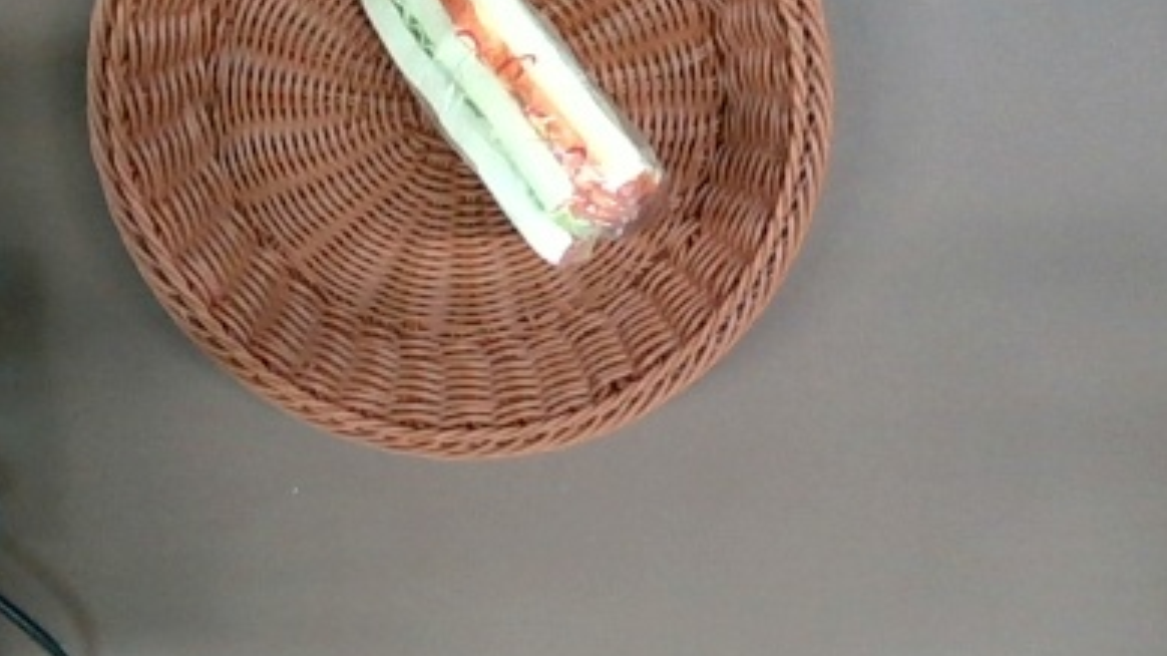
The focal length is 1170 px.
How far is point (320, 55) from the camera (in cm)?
48.7
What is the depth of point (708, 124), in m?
0.504
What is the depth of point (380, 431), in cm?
51.2
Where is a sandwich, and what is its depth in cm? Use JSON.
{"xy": [500, 85], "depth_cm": 41.7}
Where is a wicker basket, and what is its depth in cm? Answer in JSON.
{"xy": [257, 218], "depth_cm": 52.0}
